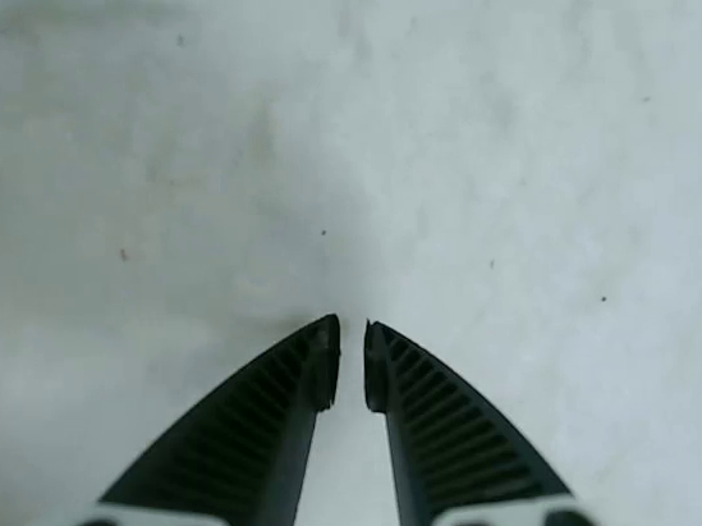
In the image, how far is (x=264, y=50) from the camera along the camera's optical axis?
12.1 cm

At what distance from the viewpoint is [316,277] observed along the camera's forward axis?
5.33 inches

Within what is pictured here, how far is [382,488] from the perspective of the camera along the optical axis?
6.01 inches

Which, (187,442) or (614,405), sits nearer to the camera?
(187,442)

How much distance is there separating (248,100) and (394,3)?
0.117 feet

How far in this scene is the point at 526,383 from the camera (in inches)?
5.69

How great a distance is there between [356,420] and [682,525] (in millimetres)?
99

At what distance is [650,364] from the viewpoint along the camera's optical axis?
0.14 m

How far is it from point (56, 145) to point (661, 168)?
131mm

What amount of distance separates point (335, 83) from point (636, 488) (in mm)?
132

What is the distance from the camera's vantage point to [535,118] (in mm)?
128

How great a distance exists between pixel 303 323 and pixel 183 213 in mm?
37

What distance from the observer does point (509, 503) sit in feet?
0.27

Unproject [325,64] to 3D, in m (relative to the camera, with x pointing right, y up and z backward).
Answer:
(-0.005, 0.041, -0.122)

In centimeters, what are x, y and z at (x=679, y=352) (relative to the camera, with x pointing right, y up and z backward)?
(8.4, -2.3, -14.3)

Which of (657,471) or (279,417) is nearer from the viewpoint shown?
(279,417)

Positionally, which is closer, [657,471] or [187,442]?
[187,442]

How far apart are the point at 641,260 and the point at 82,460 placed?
0.469 feet

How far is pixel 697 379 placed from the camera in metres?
0.15

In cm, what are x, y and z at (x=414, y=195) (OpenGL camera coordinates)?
(1.5, 1.5, -13.1)

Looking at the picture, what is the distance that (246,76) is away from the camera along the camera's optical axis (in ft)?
0.40
